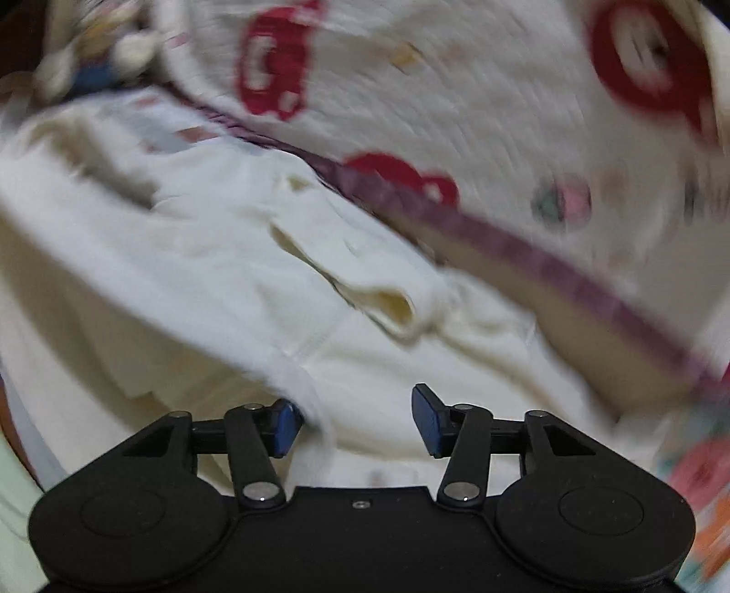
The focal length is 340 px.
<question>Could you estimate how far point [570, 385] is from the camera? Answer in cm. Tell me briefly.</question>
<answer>41.2 centimetres or so.</answer>
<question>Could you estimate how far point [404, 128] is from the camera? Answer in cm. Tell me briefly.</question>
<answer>42.0 centimetres or so.</answer>
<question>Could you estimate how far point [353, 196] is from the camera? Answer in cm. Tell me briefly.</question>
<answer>51.7 centimetres or so.</answer>
